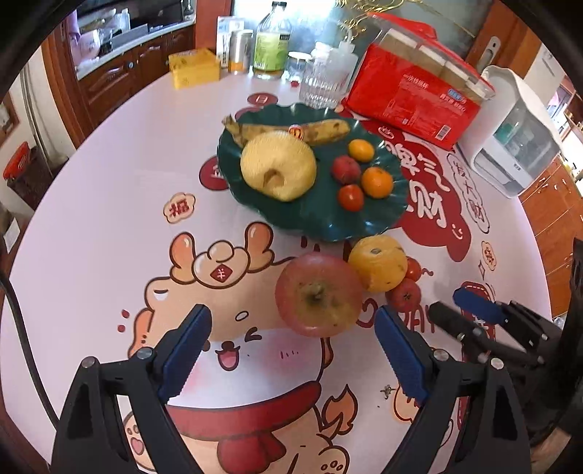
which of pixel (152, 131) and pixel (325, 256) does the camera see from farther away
pixel (152, 131)

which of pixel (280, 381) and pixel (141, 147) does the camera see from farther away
pixel (141, 147)

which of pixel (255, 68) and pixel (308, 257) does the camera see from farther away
pixel (255, 68)

